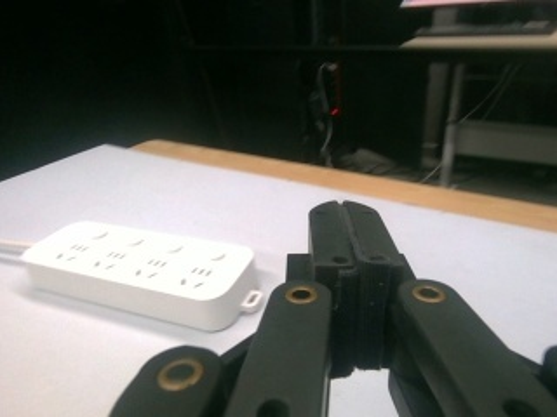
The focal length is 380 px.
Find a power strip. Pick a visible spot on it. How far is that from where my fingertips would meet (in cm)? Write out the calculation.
Where the fingertips would meet: at (328, 230), depth ≈ 11.2 cm
Power strip: at (174, 278), depth ≈ 29.3 cm
Ahead = object depth - fingertip depth = 29.3 - 11.2 = 18.1 cm
Right of the fingertips ≈ -10.5 cm
Down from the fingertips ≈ 4.8 cm
Total distance = √(ahead² + right² + down²) = √(18.1² + (-10.5)² + 4.8²) = 21.5 cm
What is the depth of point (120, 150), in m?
0.663
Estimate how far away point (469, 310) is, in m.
0.066
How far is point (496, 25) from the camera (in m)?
1.443
